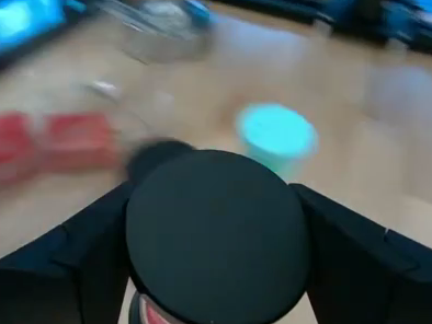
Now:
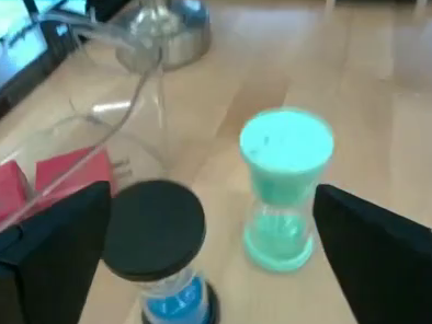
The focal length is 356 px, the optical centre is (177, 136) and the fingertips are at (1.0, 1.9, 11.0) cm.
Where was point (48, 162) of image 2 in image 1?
[55, 118]
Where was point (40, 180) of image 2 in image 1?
[48, 131]
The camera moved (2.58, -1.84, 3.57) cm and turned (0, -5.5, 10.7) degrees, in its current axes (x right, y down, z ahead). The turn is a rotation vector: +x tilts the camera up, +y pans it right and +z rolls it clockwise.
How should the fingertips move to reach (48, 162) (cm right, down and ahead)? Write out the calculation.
Same point in image 1: (55, 118)
Lens distortion: small
Corrected for the turn = (55, 118) rotated by (0, 5.5, -10.7) degrees = (91, 138)
Shift in x = 91 - 48 = 43 px
Pixels from centre = 91 - 177 = -86 px
Depth = (focal length * move right - pixels from centre * move ahead) / shift = (356 * 2.58 - (-86) * 3.57) / 43 = (918.48 - (-307.02)) / 43 = 1225.5 / 43 = 28.5 cm
Right of the camera = (x - centre x) * depth / focal length = (48 - 177) * 28.5 / 356 = -10.3 cm
Down from the camera = (y - centre y) * depth / focal length = (162 - 136) * 28.5 / 356 = 2.1 cm
Offset = (right, down, depth) - fingertips = (-10.3, 2.1, 28.5) - (1.0, 1.9, 11.0) = (-11.3, 0.2, 17.5) cm
Between the fingers? no
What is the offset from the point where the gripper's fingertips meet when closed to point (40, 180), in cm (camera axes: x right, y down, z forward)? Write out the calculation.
Same point in image 1: (48, 131)
Lens distortion: small
Corrected for the turn = (48, 131) rotated by (0, 5.5, -10.7) degrees = (87, 151)
Shift in x = 87 - 40 = 47 px
Pixels from centre = 87 - 177 = -90 px
Depth = (focal length * move right - pixels from centre * move ahead) / shift = (356 * 2.58 - (-90) * 3.57) / 47 = (918.48 - (-321.3)) / 47 = 1239.78 / 47 = 26.4 cm
Right of the camera = (x - centre x) * depth / focal length = (40 - 177) * 26.4 / 356 = -10.2 cm
Down from the camera = (y - centre y) * depth / focal length = (180 - 136) * 26.4 / 356 = 3.3 cm
Offset = (right, down, depth) - fingertips = (-10.2, 3.3, 26.4) - (1.0, 1.9, 11.0) = (-11.2, 1.4, 15.4) cm
Between the fingers? no
